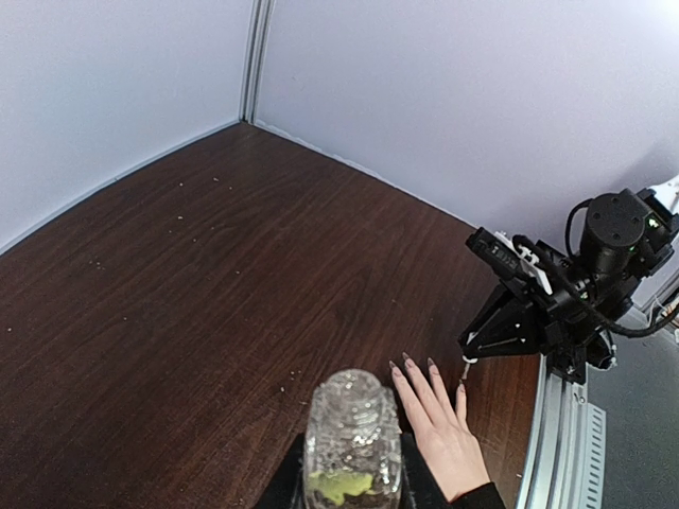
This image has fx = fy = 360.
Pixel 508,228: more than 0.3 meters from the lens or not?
Yes.

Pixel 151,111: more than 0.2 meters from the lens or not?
Yes.

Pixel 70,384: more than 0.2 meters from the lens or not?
Yes.

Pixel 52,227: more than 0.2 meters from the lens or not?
Yes.

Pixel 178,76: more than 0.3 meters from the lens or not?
Yes.

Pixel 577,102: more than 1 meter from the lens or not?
No.

